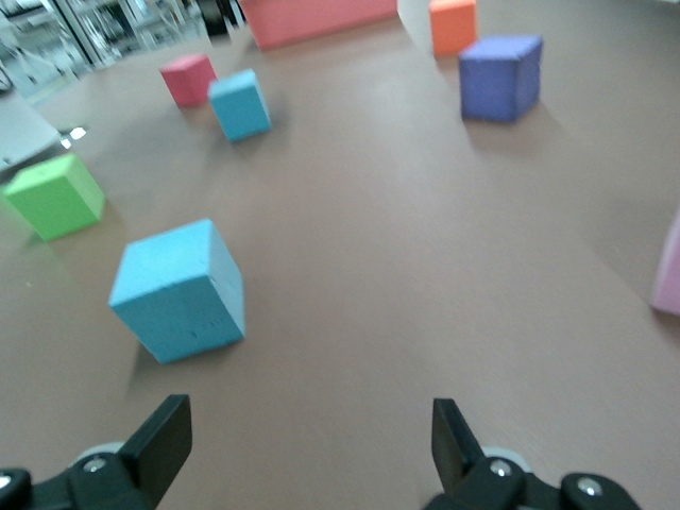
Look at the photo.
<question>Compute the distance along the gripper's forward axis from the finger tips to the light blue block at (237,100). Use m. Number only.</question>
<answer>0.367</answer>
<question>The light blue block at (237,100) sits on which side of the fingers, left or right?</question>
<answer>left</answer>
<question>Find the gripper-frame vertical offset from the pointing axis to the light blue block at (237,100). Use m. Number only. Positive means down.</question>
<answer>-0.211</answer>
